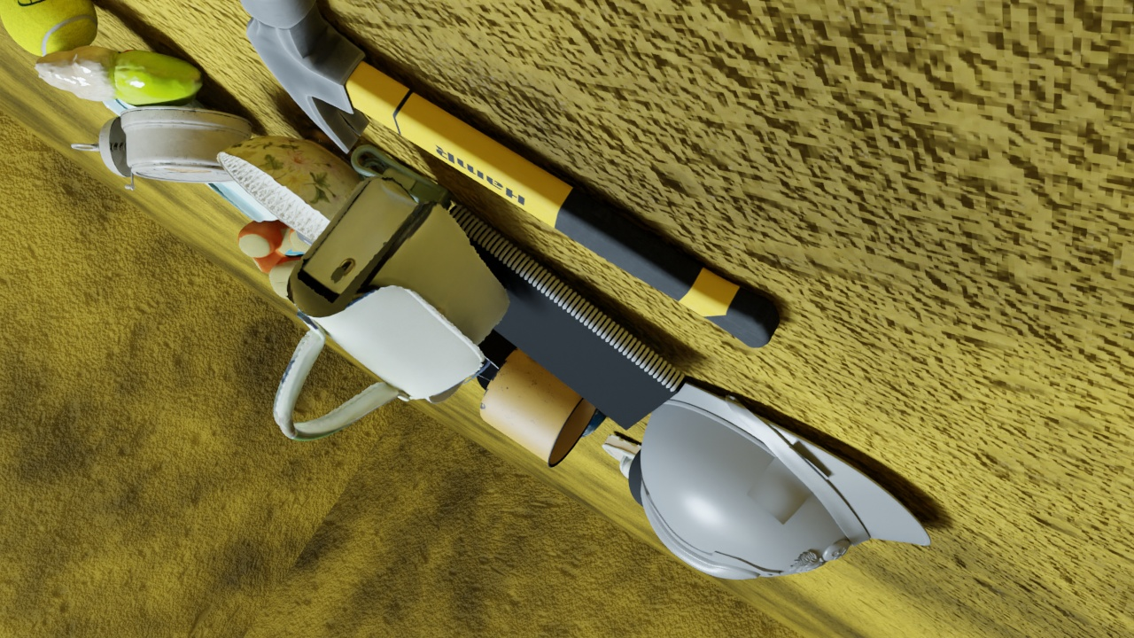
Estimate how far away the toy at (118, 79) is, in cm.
65.7
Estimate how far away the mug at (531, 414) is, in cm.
84.7
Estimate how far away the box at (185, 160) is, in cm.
81.5
